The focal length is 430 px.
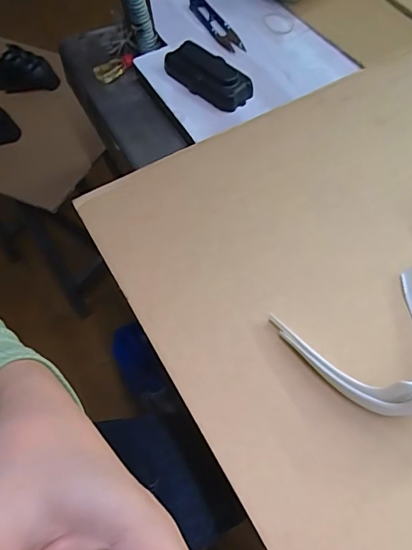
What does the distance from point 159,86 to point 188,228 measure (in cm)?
30.2

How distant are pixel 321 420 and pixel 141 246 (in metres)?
0.17

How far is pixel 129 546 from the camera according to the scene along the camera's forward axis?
13.3cm

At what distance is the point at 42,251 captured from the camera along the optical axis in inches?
53.39

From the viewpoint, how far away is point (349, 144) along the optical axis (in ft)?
1.14

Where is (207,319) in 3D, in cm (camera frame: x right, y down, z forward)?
(0.2, 3.0, 28.6)

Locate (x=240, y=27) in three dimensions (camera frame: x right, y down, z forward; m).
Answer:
(0.048, -0.320, 0.587)

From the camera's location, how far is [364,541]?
0.709ft

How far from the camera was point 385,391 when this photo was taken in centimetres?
22.2

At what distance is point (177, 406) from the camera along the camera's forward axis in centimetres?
90.6

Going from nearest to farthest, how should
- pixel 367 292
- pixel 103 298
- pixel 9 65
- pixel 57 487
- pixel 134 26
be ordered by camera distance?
pixel 57 487
pixel 367 292
pixel 134 26
pixel 9 65
pixel 103 298

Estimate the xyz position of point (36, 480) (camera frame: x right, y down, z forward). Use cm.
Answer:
(-5.5, 6.8, 14.2)

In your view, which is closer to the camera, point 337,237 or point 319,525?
point 319,525

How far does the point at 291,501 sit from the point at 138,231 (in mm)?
205

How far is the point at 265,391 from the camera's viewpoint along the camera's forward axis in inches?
10.19

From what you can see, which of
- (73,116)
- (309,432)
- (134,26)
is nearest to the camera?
(309,432)

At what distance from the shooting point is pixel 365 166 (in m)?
0.34

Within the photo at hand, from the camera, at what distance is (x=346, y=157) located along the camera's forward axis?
0.34m

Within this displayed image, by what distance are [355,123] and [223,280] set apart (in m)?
0.18

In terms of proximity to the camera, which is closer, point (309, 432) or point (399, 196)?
point (309, 432)

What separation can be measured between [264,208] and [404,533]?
224 millimetres

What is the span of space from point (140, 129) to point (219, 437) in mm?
402
